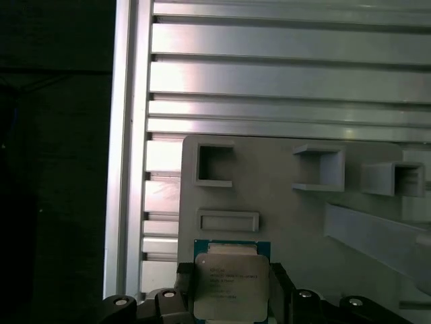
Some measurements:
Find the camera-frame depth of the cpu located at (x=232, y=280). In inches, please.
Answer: The cpu located at (x=232, y=280) sits about 6.0 in away.
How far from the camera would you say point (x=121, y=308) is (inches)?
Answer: Approximately 3.8 in.
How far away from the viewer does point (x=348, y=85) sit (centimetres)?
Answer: Estimated at 26.8 cm.
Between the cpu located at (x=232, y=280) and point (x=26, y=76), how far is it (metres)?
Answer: Somewhere around 1.300 m.
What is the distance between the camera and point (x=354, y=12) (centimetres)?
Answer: Point (x=354, y=12) sits about 27.0 cm away.
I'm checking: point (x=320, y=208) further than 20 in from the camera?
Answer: no
